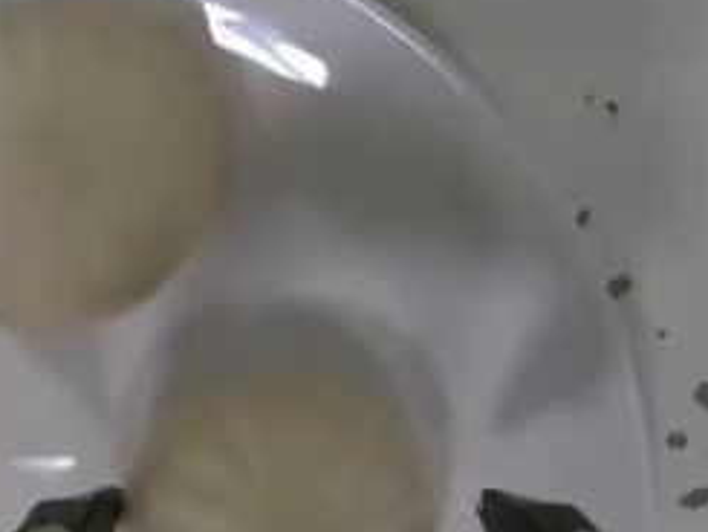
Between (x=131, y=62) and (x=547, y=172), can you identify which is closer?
(x=131, y=62)

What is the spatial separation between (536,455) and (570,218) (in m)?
0.062

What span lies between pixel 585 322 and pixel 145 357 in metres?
0.111

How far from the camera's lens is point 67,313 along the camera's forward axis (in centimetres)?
22.8

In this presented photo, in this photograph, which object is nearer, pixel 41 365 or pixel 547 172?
pixel 41 365

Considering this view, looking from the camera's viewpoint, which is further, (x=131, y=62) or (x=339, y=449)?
(x=339, y=449)

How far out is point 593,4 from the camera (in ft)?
0.879

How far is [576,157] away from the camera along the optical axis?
10.50 inches

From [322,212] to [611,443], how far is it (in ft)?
0.308

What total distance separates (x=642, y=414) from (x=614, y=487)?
0.79 inches

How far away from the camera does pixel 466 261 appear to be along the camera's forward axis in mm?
248

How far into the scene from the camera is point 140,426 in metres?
0.244

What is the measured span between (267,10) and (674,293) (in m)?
0.134

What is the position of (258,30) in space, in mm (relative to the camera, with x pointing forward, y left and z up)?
(235, 24, 57)

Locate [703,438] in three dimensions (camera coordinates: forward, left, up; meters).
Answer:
(0.273, -0.095, -0.048)

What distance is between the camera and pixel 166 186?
0.747 ft

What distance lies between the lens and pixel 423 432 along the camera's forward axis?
25.4 cm

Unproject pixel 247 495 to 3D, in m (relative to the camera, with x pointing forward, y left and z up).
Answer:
(0.248, 0.028, -0.060)

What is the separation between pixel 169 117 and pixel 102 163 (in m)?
0.019

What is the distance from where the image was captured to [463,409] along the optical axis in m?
0.256

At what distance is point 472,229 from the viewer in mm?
245
